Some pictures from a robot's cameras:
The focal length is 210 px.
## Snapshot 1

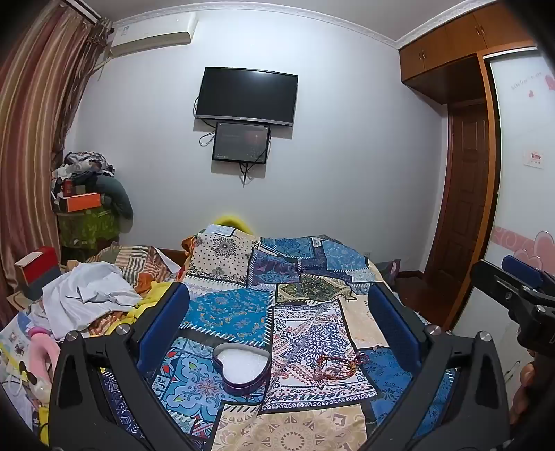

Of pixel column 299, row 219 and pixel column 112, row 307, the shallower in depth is pixel column 112, row 307.
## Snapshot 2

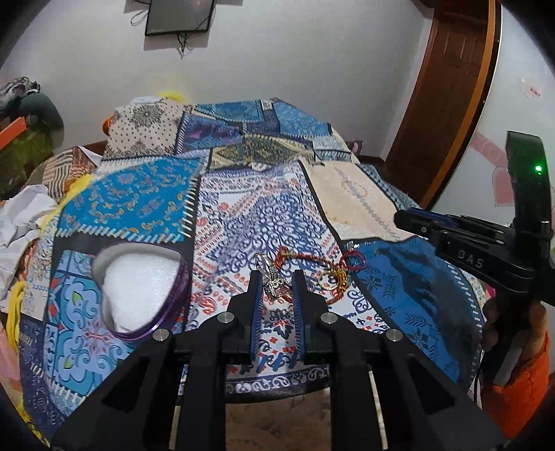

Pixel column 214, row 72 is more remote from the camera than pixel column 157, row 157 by 0.62 meters.
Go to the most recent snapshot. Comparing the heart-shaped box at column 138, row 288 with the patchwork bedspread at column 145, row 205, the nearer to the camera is the heart-shaped box.
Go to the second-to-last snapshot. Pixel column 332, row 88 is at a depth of 1.47 meters.
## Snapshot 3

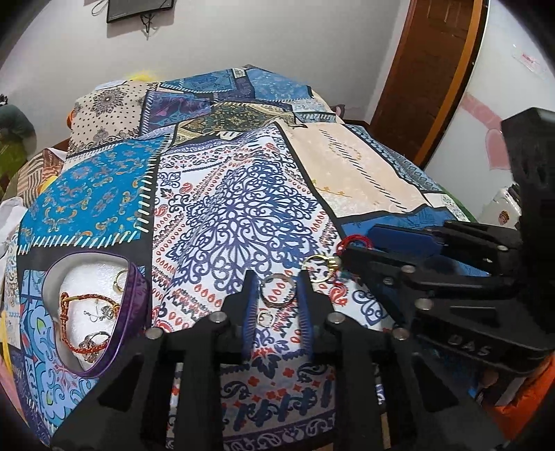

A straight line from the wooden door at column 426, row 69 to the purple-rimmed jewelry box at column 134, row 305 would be 2.04 meters long.
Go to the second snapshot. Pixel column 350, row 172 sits 0.41 meters from the camera.
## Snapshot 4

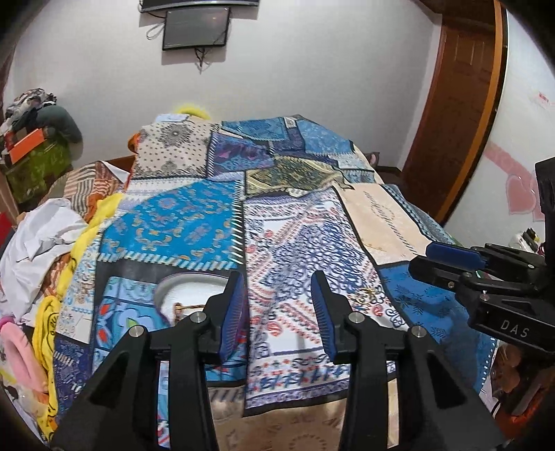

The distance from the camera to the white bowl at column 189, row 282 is 0.22 meters.
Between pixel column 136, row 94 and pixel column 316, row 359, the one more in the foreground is pixel column 316, row 359.
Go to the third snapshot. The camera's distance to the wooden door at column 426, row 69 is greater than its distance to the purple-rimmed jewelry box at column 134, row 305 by 0.93 meters.
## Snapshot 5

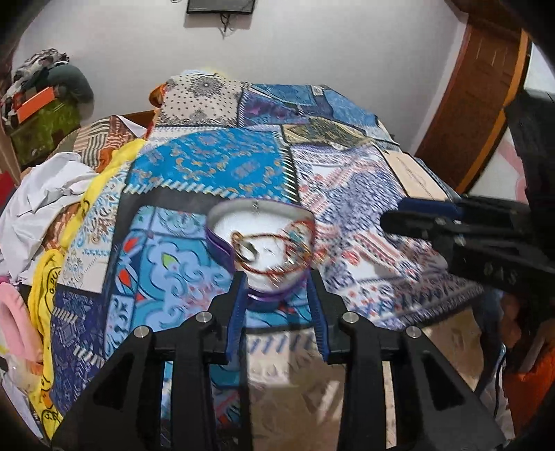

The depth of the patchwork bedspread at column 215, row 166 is 0.27 meters.
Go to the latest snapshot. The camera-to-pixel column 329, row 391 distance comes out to 0.10 meters.
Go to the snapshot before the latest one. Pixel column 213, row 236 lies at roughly 0.29 meters from the camera.
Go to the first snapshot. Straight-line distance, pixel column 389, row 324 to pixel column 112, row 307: 0.78 meters.
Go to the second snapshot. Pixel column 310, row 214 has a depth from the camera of 0.25 meters.
